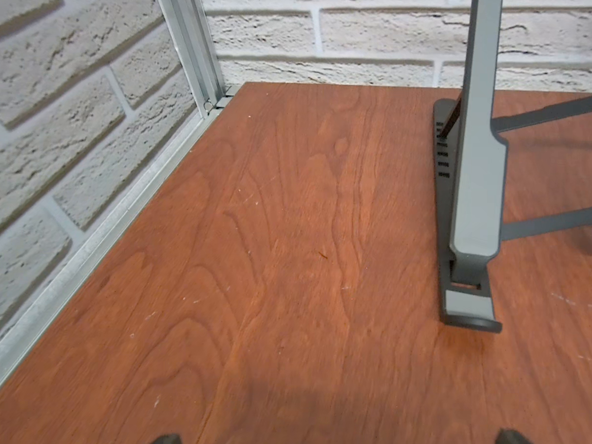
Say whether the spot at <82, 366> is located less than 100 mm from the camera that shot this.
nope
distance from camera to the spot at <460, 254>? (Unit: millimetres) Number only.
183
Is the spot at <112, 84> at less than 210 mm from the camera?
nope
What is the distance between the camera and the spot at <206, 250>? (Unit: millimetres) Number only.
259
